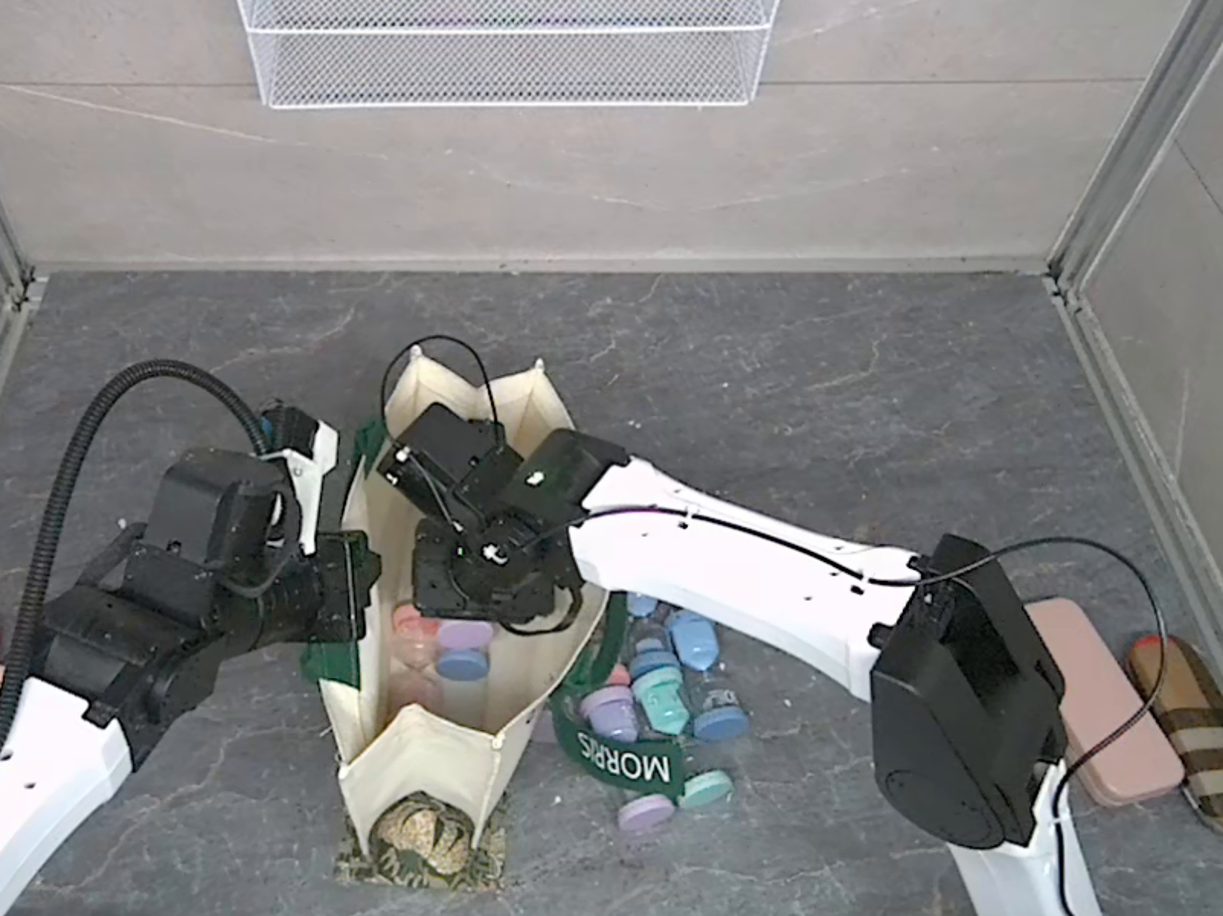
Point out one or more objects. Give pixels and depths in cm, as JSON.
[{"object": "teal hourglass middle pile", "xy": [656, 686], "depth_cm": 89.1}, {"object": "white wire mesh basket", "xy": [406, 25], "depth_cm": 89.9}]
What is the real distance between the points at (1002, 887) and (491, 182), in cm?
80.6
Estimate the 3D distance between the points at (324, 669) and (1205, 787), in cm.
67.6
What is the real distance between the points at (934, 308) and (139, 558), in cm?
92.3
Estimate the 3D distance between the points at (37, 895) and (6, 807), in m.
0.425
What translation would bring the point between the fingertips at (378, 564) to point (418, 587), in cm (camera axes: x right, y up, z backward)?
2.9, -1.5, 0.7
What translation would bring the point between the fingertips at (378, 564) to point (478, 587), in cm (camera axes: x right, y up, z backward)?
7.1, -0.9, 3.8
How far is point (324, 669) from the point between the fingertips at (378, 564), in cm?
9.7
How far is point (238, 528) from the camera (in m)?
0.597
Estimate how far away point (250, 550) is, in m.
0.606
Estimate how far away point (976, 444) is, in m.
1.087
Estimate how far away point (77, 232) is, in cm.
123.1
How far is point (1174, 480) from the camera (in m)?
1.120
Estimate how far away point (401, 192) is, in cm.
119.2
